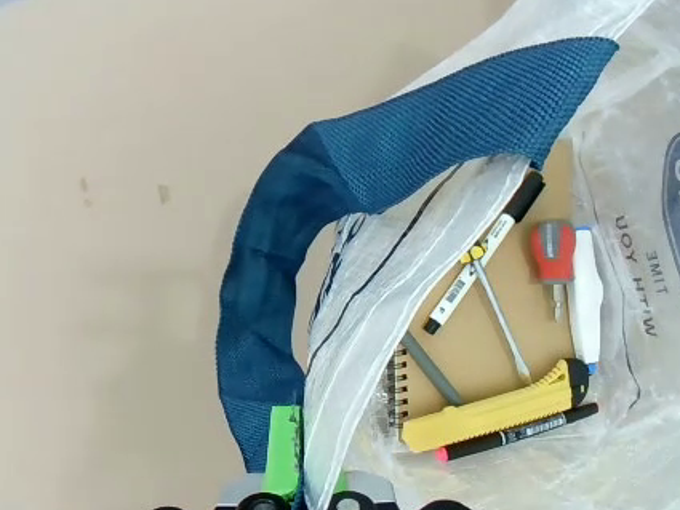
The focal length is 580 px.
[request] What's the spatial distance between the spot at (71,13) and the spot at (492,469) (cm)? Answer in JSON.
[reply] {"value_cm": 45.4}
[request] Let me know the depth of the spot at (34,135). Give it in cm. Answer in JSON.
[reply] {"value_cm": 38.1}
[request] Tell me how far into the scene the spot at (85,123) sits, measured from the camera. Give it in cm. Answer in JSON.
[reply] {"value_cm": 38.6}
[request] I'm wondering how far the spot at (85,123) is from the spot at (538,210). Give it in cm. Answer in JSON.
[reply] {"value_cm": 33.1}
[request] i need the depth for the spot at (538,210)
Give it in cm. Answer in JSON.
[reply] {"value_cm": 39.7}
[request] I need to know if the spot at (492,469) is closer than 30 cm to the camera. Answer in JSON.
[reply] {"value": false}
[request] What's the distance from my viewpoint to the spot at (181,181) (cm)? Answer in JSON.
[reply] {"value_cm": 39.0}
